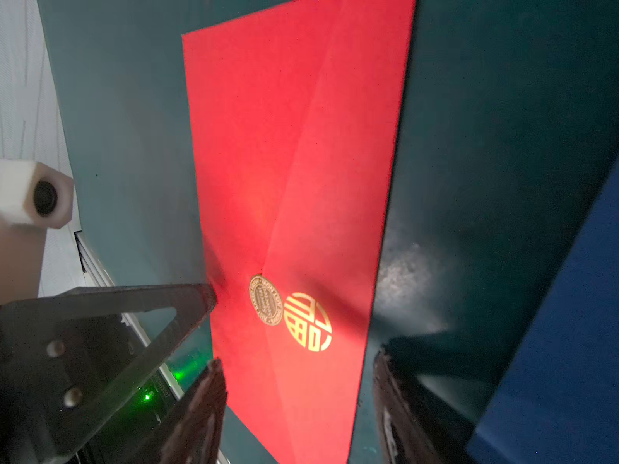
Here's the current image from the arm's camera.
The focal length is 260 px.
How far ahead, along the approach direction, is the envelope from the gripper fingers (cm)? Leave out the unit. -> 4
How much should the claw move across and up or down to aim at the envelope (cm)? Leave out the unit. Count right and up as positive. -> (+0, +9)
